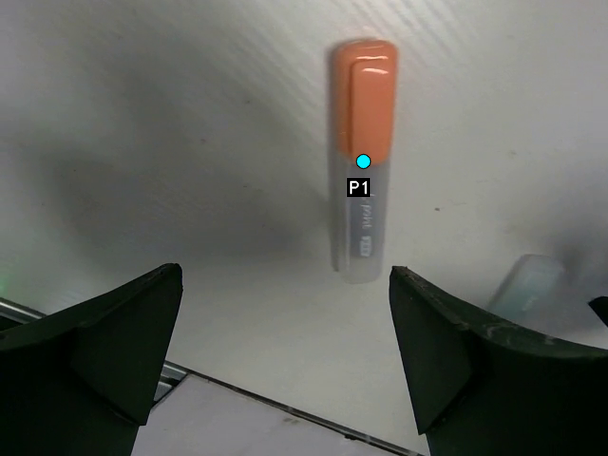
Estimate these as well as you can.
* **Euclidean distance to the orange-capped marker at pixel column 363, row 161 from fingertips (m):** 0.057
